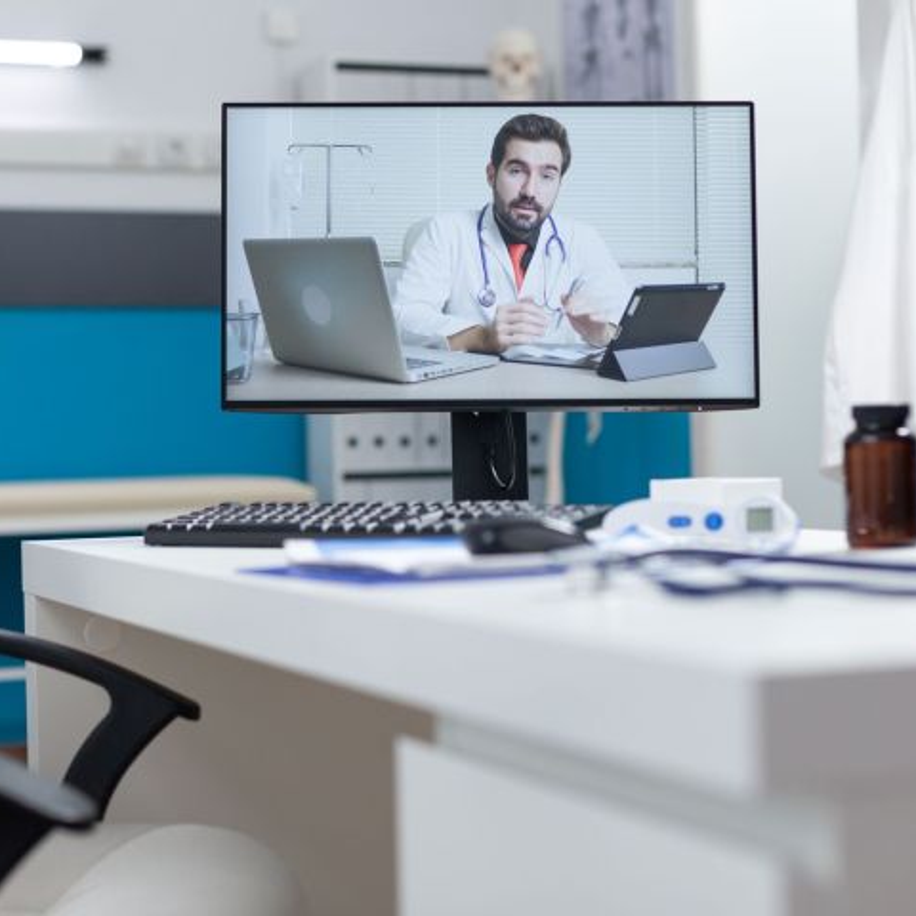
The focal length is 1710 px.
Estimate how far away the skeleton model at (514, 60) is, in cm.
409.8
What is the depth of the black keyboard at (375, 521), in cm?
142.8
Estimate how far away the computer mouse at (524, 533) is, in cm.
105.7
